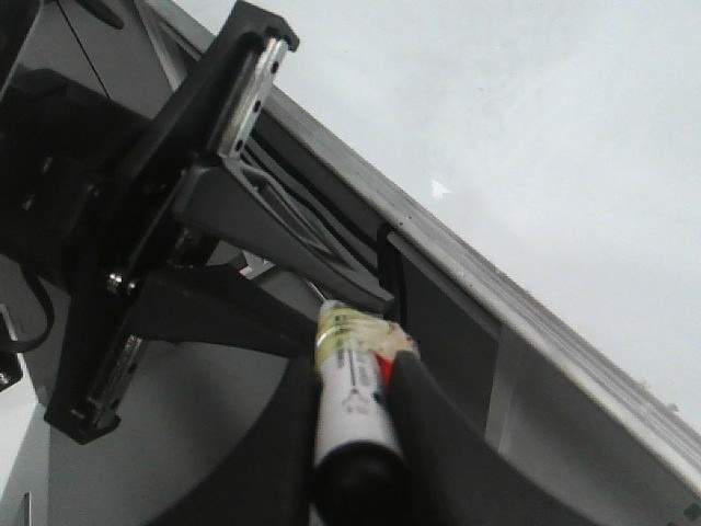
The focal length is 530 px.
### point column 297, row 94 or point column 630, row 274 nearer to camera
point column 630, row 274

### Please tell me whether point column 394, row 229 or point column 274, row 117 is farther from the camera.
point column 274, row 117

### closest to cam between point column 147, row 283 and point column 342, row 88?
point column 147, row 283

### What's the camera's distance to point column 241, row 237? Answer in inches. Leave out the unit.
6.4

### how far away is point column 297, row 94 from point column 342, row 88
Answer in inches. Leave out the unit.
1.8

